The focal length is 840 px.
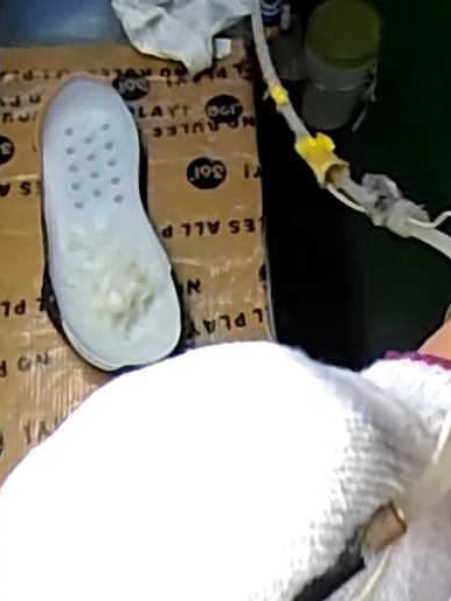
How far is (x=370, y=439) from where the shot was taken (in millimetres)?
165

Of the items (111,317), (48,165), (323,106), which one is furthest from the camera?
(323,106)

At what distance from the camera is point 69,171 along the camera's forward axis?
0.695 meters

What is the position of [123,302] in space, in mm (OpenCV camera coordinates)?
(-75, 1, 627)

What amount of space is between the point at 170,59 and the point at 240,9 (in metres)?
0.084

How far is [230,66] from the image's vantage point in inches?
30.05

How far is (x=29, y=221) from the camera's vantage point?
0.698m

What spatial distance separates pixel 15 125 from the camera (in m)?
0.737

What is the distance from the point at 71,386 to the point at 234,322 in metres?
0.134

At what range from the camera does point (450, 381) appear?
0.802 feet

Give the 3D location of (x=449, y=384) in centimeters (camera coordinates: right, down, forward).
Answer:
(6.5, 2.4, 24.3)

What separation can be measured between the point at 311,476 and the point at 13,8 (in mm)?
775

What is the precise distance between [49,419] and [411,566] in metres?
0.484

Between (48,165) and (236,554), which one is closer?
(236,554)

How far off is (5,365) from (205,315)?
15.6 centimetres

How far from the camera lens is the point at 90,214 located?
2.241ft

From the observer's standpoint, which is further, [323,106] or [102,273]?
[323,106]

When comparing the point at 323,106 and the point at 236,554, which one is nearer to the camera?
the point at 236,554

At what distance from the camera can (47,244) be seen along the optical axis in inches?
26.32

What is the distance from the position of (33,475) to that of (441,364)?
12.6 cm

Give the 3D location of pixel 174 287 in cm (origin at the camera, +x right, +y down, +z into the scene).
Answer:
(-3.8, -1.0, 64.6)

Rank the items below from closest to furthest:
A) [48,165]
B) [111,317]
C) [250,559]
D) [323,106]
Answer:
[250,559]
[111,317]
[48,165]
[323,106]

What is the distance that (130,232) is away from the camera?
667 millimetres
